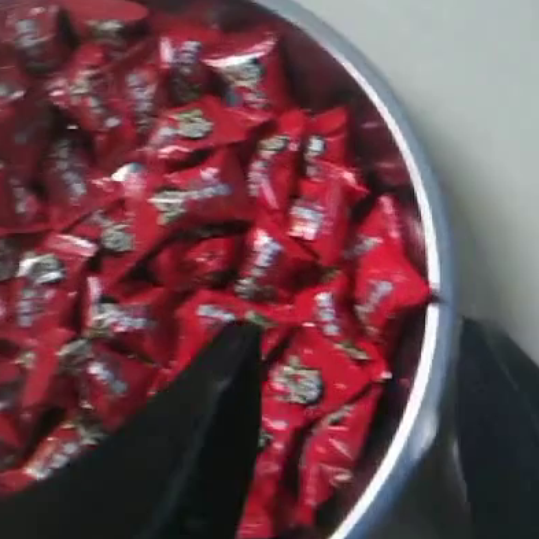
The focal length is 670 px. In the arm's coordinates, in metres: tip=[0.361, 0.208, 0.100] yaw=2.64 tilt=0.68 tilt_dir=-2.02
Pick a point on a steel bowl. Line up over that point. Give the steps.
Steel bowl: pixel (328, 69)
Spot straight below the gripper: (368, 389)
Gap right in the image ≈ -0.015 m
Gap up in the image ≈ 0.112 m
Image right, in the arm's axes = (cos(yaw), sin(yaw)) = (cos(2.64), sin(2.64)) = (-0.877, 0.481)
Image up, in the arm's axes = (-sin(yaw), cos(yaw)) = (-0.481, -0.877)
Move = gap right × image right + gap up × image up = -0.015 × (-0.877, 0.481) + 0.112 × (-0.481, -0.877) = (-0.041, -0.105) m
Goal = tip + move = (0.361, 0.208) + (-0.041, -0.105) = (0.320, 0.103) m
Length of the move = √((-0.041)² + (-0.105)²) = 0.113 m
Lined up to begin with (within 0.02 m)? 0.113 ≥ 0.02, so no
